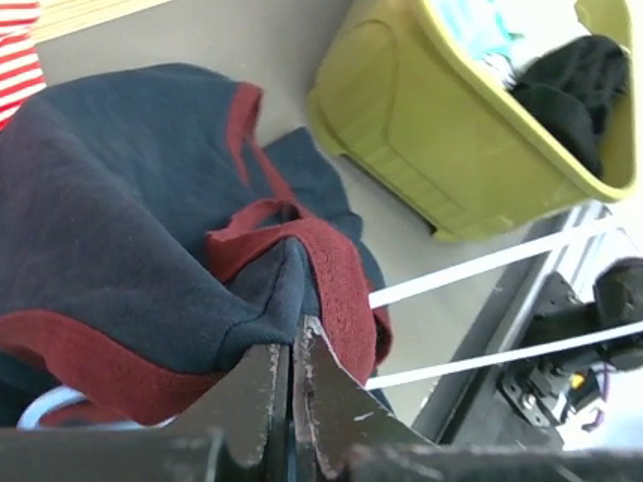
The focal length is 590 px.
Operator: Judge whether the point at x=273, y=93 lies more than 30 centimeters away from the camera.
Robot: Yes.
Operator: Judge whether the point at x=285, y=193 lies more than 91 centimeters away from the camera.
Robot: No.
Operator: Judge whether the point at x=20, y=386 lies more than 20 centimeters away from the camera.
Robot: Yes.
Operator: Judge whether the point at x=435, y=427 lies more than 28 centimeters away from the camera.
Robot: Yes.
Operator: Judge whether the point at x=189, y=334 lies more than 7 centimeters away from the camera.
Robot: Yes.
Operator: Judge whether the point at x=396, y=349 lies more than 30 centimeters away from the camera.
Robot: Yes.
